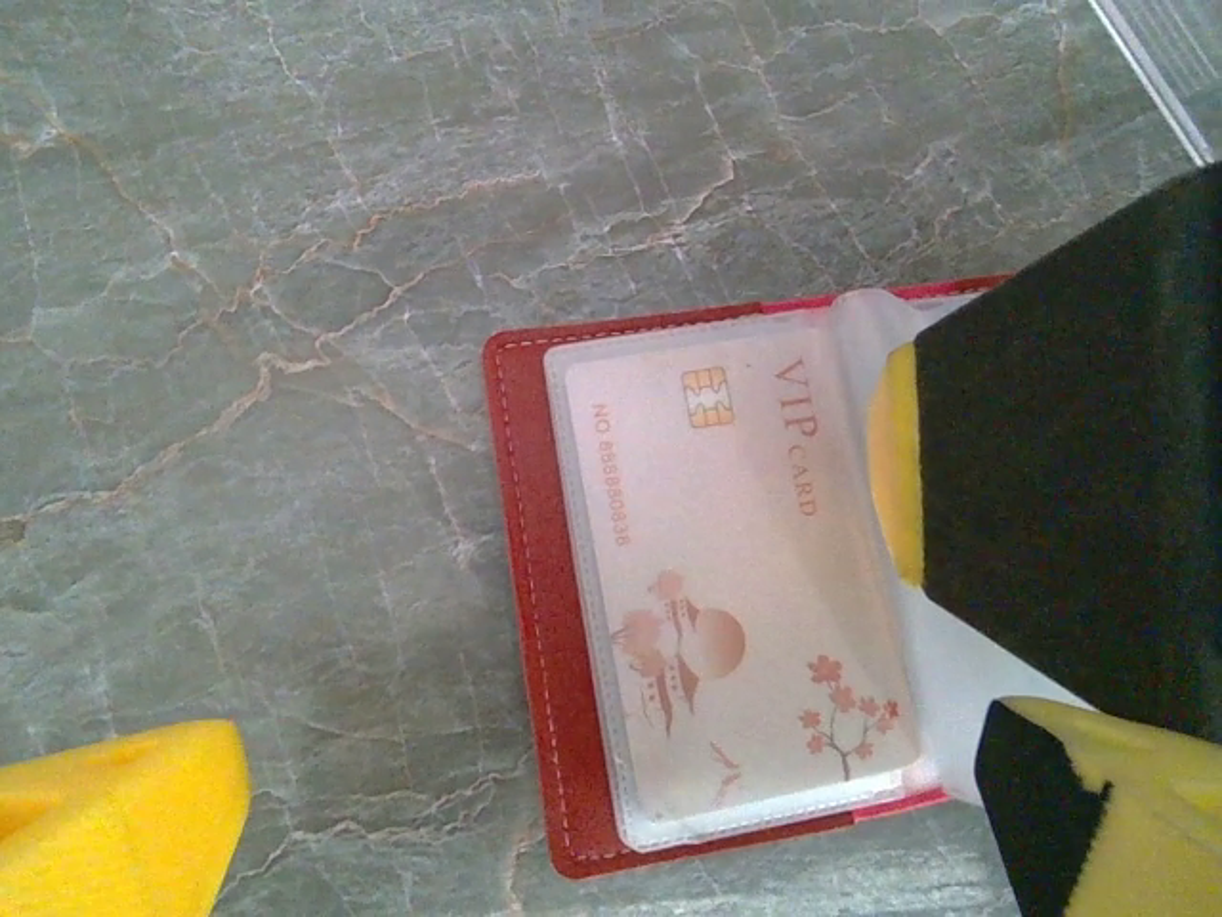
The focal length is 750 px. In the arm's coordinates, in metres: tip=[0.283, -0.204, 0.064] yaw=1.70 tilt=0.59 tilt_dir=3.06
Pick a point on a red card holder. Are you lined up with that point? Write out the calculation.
Red card holder: pixel (526, 574)
Where the gripper would land: (580, 679)
Gap right in the image ≈ -0.010 m
Gap up in the image ≈ 0.019 m
Image right, in the arm's axes = (cos(yaw), sin(yaw)) = (cos(1.70), sin(1.70)) = (-0.129, 0.992)
Image up, in the arm's axes = (-sin(yaw), cos(yaw)) = (-0.992, -0.129)
Move = gap right × image right + gap up × image up = -0.010 × (-0.129, 0.992) + 0.019 × (-0.992, -0.129) = (-0.018, -0.012) m
Target = tip + move = (0.283, -0.204) + (-0.018, -0.012) = (0.265, -0.216) m
Length of the move = √((-0.018)² + (-0.012)²) = 0.022 m
Lined up (within 0.02 m)? 0.022 ≥ 0.02, so no
